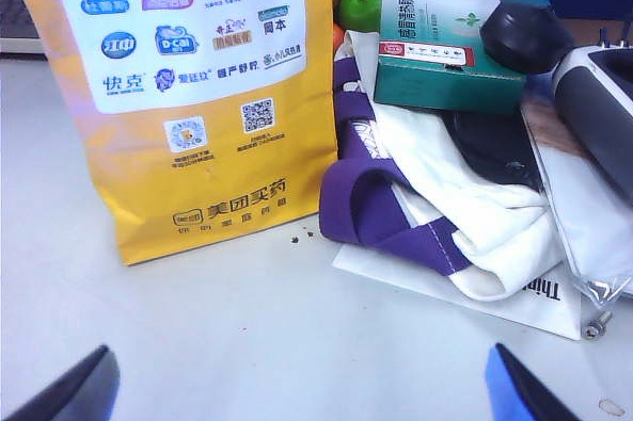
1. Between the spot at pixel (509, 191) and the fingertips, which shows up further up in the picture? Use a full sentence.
In the picture, the spot at pixel (509, 191) appears further up.
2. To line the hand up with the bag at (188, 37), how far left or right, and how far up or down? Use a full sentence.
The gripper is lined up with the bag at (188, 37) once it moves 7.3 centimetres left and 0.9 centimetres up.
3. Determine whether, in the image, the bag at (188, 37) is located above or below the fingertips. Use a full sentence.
The bag at (188, 37) appears above the fingertips in the image.
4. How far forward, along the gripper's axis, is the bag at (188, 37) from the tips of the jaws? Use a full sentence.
For the fingertips to be even with the bag at (188, 37), the arm must advance 17.4 centimetres.
